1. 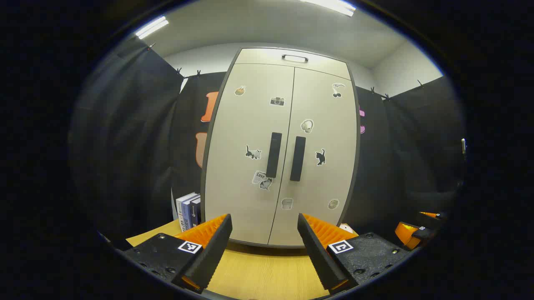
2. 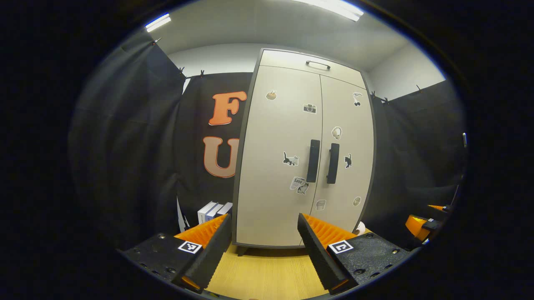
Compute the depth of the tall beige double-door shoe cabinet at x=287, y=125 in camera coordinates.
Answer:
Roughly 425 mm.
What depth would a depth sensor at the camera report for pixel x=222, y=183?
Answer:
Roughly 877 mm.
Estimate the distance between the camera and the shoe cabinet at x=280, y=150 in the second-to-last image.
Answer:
Roughly 414 mm.
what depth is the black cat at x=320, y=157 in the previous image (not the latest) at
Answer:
Roughly 406 mm.
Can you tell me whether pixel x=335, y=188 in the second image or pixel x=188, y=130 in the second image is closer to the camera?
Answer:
Pixel x=335, y=188 in the second image.
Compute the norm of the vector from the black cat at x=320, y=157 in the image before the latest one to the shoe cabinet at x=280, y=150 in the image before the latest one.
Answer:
Roughly 134 mm.
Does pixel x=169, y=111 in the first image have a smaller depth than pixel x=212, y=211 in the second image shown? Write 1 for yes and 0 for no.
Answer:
0
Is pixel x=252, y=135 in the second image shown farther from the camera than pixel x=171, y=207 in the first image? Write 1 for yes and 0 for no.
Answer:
0
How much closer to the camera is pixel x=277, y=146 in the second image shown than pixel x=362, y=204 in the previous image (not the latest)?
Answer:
345 mm.
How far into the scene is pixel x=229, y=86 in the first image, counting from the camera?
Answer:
Roughly 434 mm.
